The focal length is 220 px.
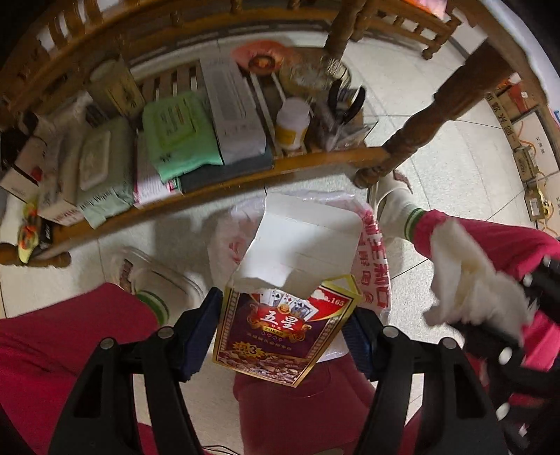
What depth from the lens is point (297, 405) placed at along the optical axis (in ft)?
0.85

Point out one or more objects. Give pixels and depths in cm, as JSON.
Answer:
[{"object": "purple-and-gold cardboard playing-card box", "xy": [280, 336], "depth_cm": 10.0}, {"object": "wooden shelf", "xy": [217, 186], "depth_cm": 32.0}, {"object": "pale tiled floor", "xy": [438, 158], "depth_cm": 59.8}]

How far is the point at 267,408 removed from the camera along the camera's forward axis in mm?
264

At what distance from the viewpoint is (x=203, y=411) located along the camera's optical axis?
420 mm

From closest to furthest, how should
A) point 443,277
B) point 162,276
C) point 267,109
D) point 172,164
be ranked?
point 443,277 < point 172,164 < point 267,109 < point 162,276

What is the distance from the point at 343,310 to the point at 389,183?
480 millimetres

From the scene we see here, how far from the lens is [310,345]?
0.10 m

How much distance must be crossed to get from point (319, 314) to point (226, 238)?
0.660ft

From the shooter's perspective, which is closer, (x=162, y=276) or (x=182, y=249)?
(x=162, y=276)

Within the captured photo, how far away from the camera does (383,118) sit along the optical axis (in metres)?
0.59

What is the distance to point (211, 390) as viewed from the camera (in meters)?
0.43

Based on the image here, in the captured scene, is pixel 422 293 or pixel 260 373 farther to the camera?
pixel 422 293

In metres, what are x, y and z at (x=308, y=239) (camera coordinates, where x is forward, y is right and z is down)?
(0.117, 0.017, 0.002)

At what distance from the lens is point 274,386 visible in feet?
1.05

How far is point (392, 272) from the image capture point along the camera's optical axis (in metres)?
0.52

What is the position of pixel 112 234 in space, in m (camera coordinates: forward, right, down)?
(0.456, -0.449, -0.001)

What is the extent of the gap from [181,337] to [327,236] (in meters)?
0.09

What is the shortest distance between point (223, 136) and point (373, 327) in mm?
283
